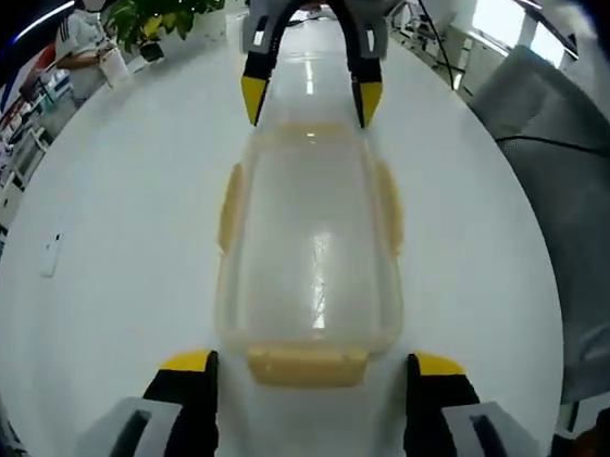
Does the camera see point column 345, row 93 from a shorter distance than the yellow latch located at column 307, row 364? no
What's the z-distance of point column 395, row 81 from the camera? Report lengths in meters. About 0.273 m from the camera.
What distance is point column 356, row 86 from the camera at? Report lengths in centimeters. Somewhere near 16.2 cm.
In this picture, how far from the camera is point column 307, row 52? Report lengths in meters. I'd estimate 0.342 m.
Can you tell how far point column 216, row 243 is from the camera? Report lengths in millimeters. 156 mm, roughly.
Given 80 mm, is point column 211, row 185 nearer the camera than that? no
